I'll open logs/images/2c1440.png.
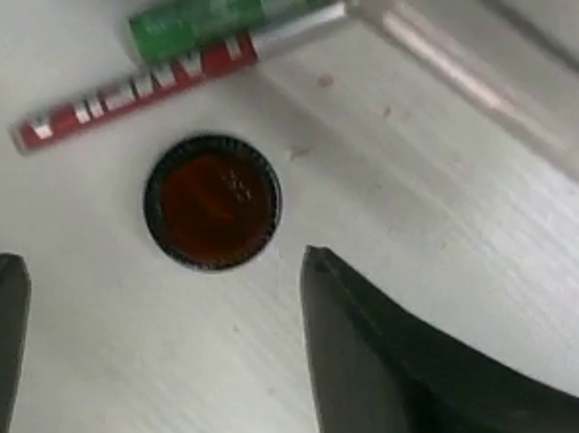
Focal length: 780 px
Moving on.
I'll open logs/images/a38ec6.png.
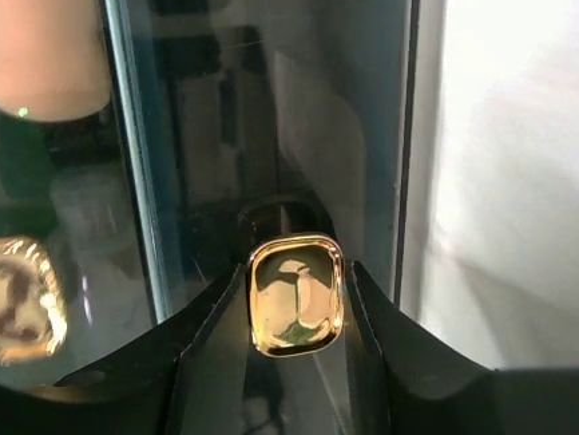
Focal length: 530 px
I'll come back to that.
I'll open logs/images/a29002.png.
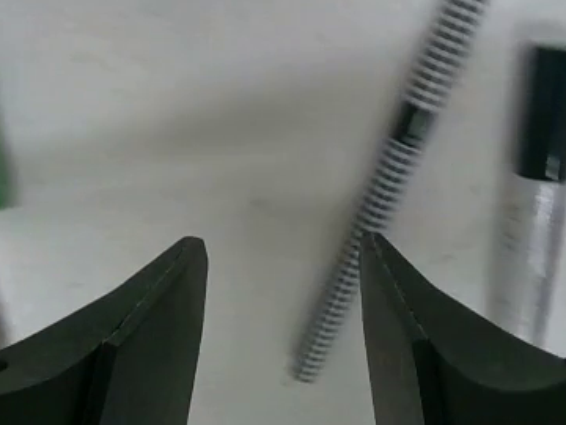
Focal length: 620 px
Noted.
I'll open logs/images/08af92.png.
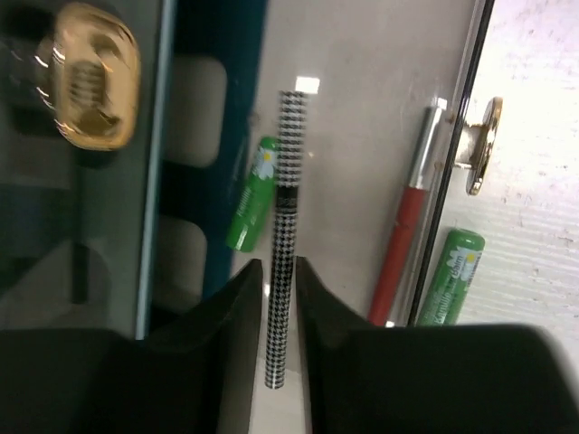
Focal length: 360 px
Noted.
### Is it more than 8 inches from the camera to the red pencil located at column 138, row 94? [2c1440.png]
Yes

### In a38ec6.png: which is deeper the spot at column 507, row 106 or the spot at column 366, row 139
The spot at column 366, row 139

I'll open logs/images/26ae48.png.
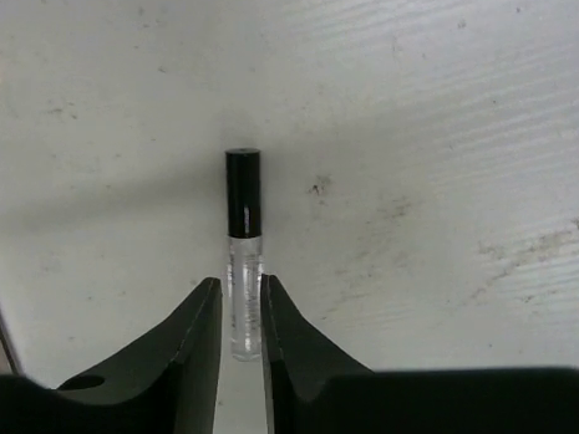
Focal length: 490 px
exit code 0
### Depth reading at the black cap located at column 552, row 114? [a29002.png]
5.9 inches

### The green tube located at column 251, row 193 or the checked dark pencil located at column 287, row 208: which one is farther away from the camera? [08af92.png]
The green tube

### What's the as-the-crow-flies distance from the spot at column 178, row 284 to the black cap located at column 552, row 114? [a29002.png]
3.9 inches

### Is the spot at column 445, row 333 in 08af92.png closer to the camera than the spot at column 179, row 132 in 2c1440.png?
Yes

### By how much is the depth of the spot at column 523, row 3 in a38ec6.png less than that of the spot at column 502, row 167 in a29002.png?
2.6 inches

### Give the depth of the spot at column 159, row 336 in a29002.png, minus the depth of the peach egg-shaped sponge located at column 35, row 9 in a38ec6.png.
-1.8 inches

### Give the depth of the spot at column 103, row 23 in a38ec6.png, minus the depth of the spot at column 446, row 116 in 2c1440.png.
-5.5 inches

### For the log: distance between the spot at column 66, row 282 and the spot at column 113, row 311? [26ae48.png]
1.0 inches

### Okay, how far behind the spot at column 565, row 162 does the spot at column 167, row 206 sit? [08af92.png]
3.4 inches

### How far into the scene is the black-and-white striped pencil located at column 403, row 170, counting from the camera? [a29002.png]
6.8 inches

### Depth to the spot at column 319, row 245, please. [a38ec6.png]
5.7 inches

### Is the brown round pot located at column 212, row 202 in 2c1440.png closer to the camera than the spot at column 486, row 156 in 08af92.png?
No

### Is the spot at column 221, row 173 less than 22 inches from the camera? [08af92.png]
Yes

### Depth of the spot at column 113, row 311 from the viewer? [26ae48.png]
8.9 inches

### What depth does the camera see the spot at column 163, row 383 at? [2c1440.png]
11.2 inches

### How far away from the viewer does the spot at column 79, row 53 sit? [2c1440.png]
11.0 inches

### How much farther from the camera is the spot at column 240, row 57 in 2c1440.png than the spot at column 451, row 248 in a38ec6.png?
5.2 inches

